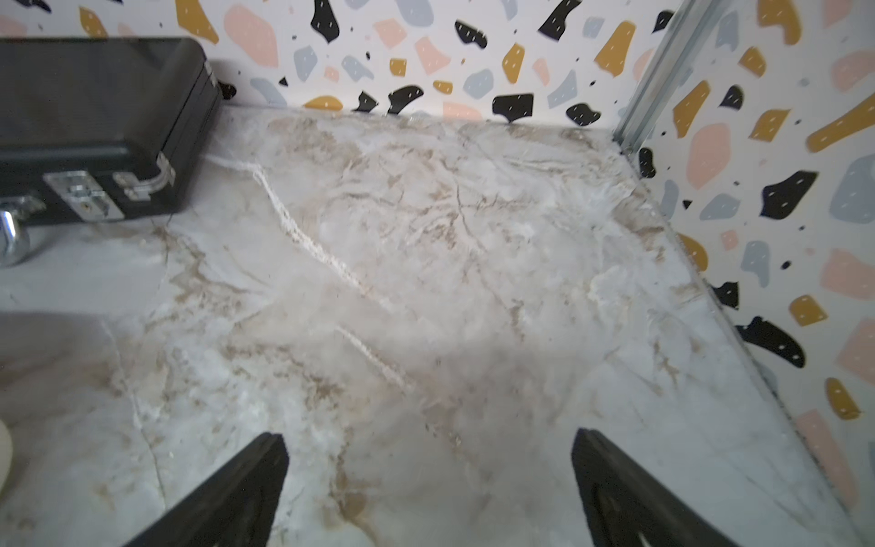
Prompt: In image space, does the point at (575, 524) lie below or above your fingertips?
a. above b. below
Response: b

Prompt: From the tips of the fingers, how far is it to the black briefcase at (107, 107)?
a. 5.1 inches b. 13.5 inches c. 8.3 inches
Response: b

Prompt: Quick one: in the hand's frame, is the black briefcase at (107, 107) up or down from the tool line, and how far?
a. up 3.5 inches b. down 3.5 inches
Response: a

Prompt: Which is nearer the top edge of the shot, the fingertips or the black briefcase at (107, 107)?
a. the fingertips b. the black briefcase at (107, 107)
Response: b

